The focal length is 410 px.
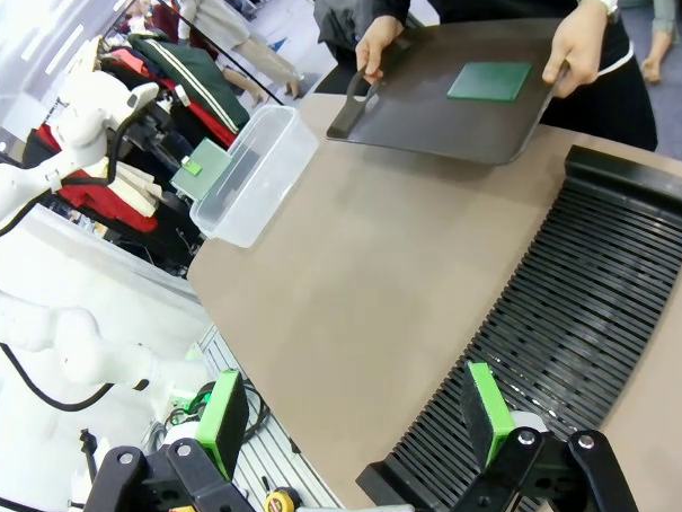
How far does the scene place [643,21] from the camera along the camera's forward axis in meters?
1.425

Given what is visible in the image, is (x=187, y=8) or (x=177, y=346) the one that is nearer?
(x=177, y=346)

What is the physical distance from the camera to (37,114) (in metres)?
4.635

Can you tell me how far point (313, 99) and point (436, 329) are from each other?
2.501 ft

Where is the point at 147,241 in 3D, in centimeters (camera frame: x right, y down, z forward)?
(-113.3, -8.5, 220.2)

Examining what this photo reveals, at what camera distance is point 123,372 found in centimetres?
85.3

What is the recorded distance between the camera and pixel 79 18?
4.403m

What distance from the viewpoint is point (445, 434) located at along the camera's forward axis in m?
0.410

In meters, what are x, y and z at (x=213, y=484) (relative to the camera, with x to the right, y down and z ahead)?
(-0.029, 0.052, 0.080)

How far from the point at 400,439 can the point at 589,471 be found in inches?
16.82

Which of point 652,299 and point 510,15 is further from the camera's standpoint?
point 510,15

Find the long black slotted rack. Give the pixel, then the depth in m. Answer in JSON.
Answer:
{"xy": [573, 309], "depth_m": 0.382}

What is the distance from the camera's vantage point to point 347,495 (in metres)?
0.470

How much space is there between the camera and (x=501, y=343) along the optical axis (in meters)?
0.422

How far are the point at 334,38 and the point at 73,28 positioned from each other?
5223 mm

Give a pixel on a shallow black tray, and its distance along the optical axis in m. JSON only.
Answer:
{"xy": [416, 99], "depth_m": 0.629}

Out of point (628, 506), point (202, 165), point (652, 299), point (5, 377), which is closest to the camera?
point (628, 506)

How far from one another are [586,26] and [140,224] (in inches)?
85.55

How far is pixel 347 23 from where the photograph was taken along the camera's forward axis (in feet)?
5.913
